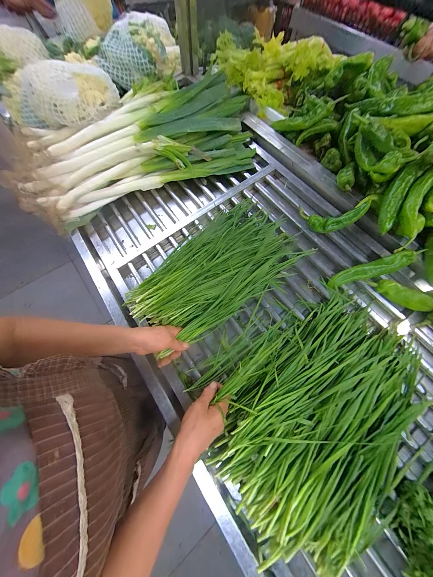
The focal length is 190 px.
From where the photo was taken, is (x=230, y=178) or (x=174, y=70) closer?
(x=230, y=178)

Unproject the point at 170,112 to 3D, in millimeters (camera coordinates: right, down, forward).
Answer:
(-150, -573, 610)

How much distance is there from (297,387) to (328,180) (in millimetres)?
571

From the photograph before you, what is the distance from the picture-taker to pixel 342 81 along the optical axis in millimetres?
654

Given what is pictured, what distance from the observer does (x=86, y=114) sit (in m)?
0.599

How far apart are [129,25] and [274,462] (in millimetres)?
1422

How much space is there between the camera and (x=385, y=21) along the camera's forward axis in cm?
147.4

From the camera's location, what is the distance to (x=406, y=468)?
0.359 meters

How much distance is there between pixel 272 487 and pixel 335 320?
1.102 ft

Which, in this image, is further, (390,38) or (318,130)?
(390,38)

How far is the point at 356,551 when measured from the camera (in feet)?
1.015

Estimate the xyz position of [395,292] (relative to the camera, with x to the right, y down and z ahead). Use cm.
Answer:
(40.9, 1.0, 42.9)

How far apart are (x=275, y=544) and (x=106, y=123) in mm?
1106

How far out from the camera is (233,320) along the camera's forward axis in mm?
464

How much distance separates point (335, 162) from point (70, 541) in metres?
0.875

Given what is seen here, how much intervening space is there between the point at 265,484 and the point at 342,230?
59.8 cm

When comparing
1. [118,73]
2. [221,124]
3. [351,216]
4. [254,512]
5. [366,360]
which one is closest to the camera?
[254,512]

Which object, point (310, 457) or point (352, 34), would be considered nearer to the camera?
point (310, 457)

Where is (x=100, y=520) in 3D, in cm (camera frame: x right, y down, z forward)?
(-11.2, 22.4, 18.1)

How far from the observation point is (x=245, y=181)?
606 millimetres

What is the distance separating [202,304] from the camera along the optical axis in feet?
1.487

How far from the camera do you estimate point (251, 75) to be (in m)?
0.663

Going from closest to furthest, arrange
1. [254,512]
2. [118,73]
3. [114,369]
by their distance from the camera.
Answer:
[254,512] → [114,369] → [118,73]
